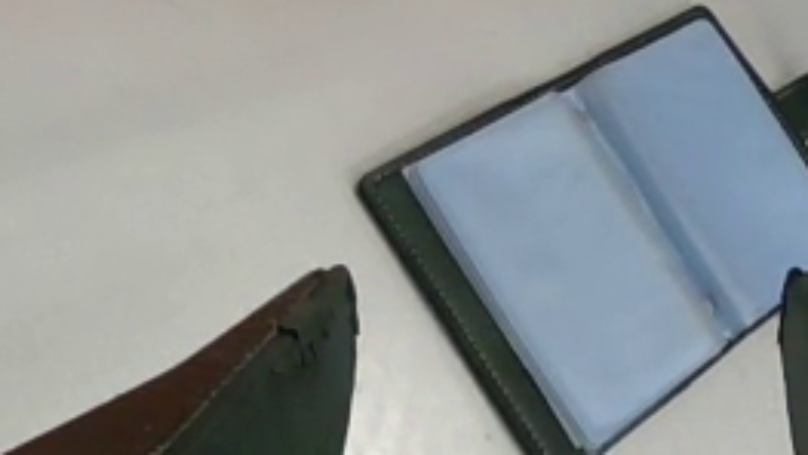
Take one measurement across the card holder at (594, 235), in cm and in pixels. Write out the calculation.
True span ≈ 9.6 cm
Opposite edges: (592, 63), (760, 317)
Span in pixels = √((760 − 592)² + (317 − 63)²) = 305 px
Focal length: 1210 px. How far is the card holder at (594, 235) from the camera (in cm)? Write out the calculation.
Depth = focal length × true span / span in pixels = 1210 × 9.6 / 305 = 38.1 cm
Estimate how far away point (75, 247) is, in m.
0.295
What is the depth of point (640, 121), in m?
0.389
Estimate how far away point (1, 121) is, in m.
0.299
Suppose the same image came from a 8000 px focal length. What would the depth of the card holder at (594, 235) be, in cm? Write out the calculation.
Depth = focal length × true span / span in pixels = 8000 × 9.6 / 305 = 251.8 cm
